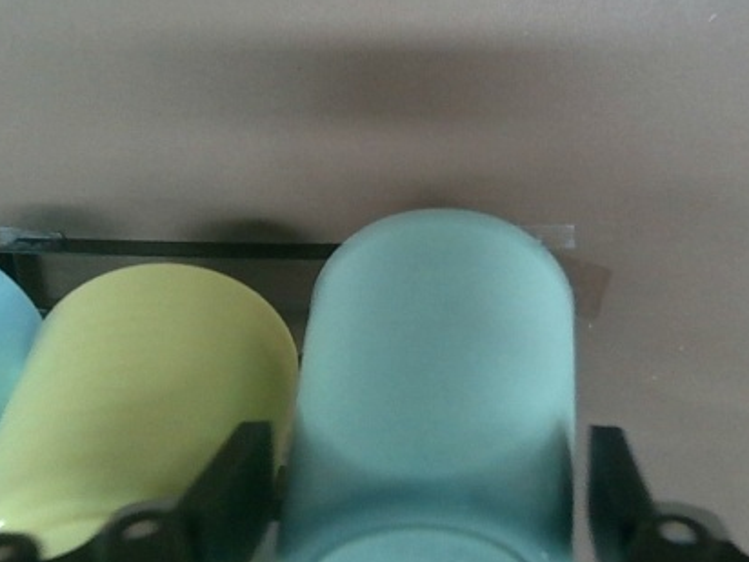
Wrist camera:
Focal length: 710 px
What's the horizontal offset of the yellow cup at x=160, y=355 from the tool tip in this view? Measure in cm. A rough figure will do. left by 7 centimeters
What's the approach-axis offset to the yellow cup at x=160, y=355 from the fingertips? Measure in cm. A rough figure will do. about 1 centimeter
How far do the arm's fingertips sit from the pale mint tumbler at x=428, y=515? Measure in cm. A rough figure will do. about 5 centimeters
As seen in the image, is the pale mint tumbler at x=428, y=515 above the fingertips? no
